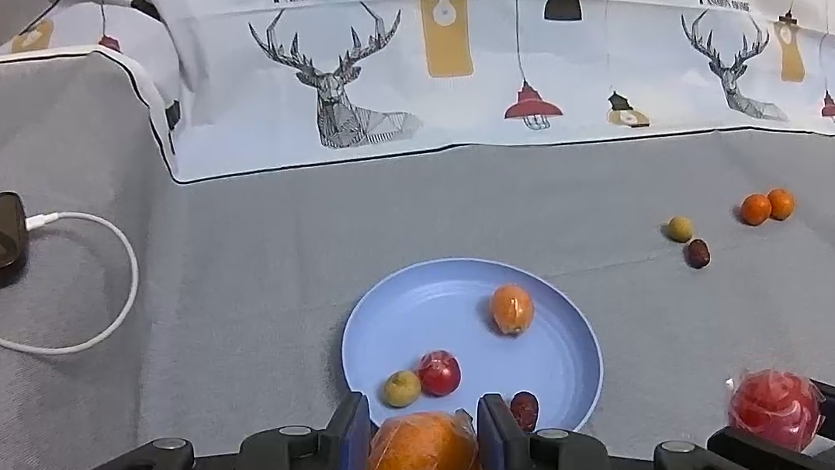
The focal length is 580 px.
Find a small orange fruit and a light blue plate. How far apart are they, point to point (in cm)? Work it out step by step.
Small orange fruit: pixel (512, 308), depth: about 45.7 cm
Light blue plate: pixel (566, 361), depth: about 44.4 cm
Offset in the image plane: about 5.9 cm
Depth offset = 45.7 - 44.4 = 1.3 cm
Total distance = sqrt(offset in the image plane^2 + depth offset^2) = sqrt(5.9^2 + 1.3^2) = 6.0 cm
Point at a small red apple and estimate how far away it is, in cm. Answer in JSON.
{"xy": [441, 374], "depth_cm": 41.2}
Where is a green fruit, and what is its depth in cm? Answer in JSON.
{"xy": [678, 228], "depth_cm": 56.6}
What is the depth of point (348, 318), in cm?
47.3
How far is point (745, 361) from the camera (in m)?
0.46
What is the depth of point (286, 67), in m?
0.67
